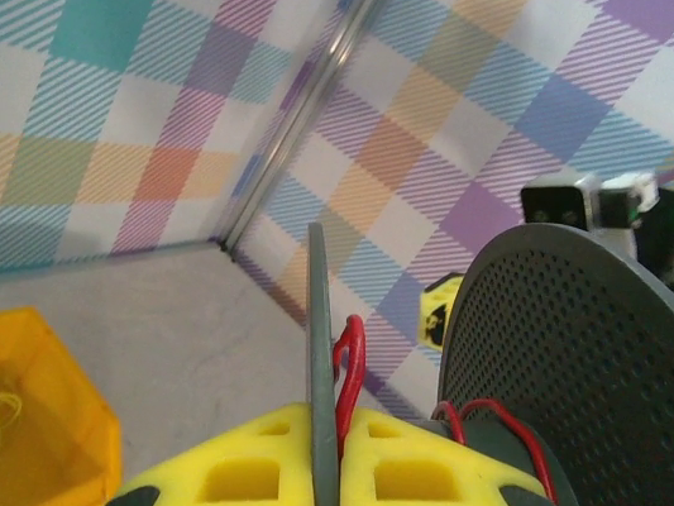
Tell me how far into the scene the spot at (180, 294) sits, measured from the camera. [inches] A rough figure will do.
Approx. 28 in
Which has the larger depth value, the spot at (140, 177) or the spot at (111, 38)?
The spot at (140, 177)
How far does the spot at (242, 304) lie from the point of view of this shot? [inches] A rough figure will do.
Approx. 30 in
whether the spot at (644, 199) is farther from the viewer than the spot at (230, 435)
Yes
Report the depth value at the spot at (314, 397). [inches] A rough figure will do.
Approx. 3 in
